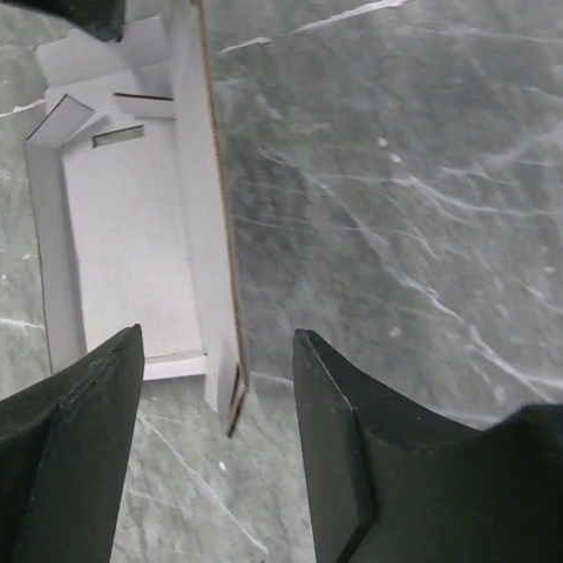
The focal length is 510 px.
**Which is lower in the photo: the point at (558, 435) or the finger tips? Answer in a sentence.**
The point at (558, 435) is lower in the photo.

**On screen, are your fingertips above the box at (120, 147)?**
No.

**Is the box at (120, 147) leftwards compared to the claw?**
Yes

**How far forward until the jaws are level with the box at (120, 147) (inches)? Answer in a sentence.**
Along the tool axis, the box at (120, 147) sits beyond the tool tip by 5.9 inches.

